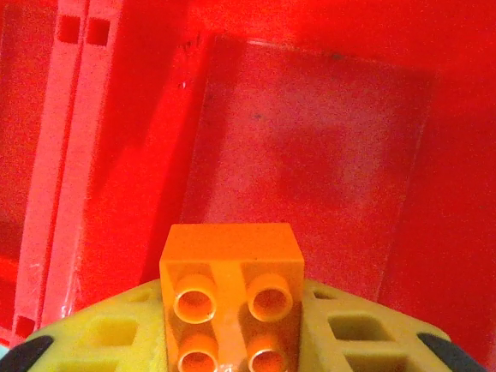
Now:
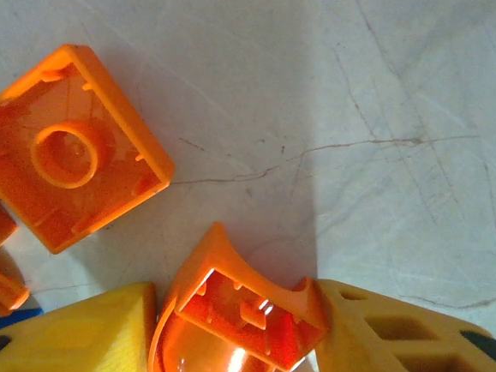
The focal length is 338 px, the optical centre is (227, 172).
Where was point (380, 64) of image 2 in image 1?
out of view
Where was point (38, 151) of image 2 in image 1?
out of view
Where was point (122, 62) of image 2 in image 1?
out of view
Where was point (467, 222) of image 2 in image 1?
out of view
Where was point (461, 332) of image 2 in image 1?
on the gripper
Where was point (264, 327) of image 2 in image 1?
out of view
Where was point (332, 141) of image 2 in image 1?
out of view
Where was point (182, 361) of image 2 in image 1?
out of view
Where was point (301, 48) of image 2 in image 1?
out of view
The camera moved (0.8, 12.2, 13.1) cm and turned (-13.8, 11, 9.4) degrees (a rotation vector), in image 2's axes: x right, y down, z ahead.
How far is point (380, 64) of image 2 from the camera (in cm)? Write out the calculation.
Match in image 1: out of view, so can't triangulate
Depth ≈ 7.2 cm
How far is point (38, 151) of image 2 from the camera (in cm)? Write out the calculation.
Match in image 1: out of view, so can't triangulate
Depth ≈ 6.6 cm
